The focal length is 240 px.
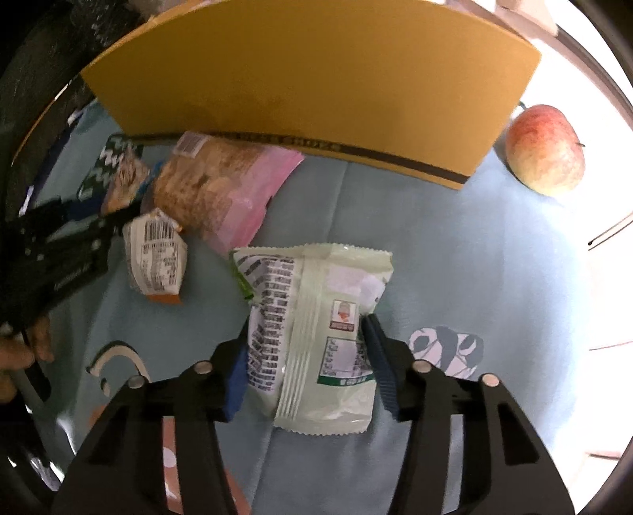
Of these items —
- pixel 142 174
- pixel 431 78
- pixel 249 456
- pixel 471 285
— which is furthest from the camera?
pixel 142 174

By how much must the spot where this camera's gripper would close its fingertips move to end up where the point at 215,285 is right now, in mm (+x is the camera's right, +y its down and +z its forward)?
(-60, -21, 9)

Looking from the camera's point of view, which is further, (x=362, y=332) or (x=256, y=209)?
(x=256, y=209)

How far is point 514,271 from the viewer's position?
12.4 centimetres

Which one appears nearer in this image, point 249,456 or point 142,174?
point 249,456

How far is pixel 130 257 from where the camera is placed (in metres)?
0.119

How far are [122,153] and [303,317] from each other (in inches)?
11.05

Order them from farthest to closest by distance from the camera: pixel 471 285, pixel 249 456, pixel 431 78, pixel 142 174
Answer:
pixel 142 174 > pixel 471 285 > pixel 249 456 > pixel 431 78

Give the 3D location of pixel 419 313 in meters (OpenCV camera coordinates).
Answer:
(0.059, 0.030, 0.124)

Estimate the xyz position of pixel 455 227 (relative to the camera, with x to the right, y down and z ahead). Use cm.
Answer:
(9.2, -2.1, 13.8)

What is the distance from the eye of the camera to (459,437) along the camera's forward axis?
9.5cm

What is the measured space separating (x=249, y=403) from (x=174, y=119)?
0.209m

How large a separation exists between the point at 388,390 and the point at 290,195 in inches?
4.97

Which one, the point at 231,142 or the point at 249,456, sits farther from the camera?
the point at 231,142

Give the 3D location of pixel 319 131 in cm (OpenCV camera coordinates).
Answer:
(0.3, -8.0, 13.8)

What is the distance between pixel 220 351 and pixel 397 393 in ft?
0.217

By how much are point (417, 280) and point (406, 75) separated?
0.109 meters

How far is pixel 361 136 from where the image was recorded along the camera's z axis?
13.3 cm

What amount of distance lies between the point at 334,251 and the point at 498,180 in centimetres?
15.5

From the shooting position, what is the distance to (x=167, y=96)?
12.4 centimetres

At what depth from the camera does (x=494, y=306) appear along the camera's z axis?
0.119 meters

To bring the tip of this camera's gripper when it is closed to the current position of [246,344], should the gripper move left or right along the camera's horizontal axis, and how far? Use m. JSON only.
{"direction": "left", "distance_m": 0.029}

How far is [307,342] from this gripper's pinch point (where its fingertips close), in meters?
0.030

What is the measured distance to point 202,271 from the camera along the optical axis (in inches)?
5.59

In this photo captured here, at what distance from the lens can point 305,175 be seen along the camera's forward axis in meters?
0.158

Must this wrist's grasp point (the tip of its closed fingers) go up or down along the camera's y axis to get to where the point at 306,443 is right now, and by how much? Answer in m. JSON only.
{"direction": "down", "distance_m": 0.063}

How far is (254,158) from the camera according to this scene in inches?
5.34
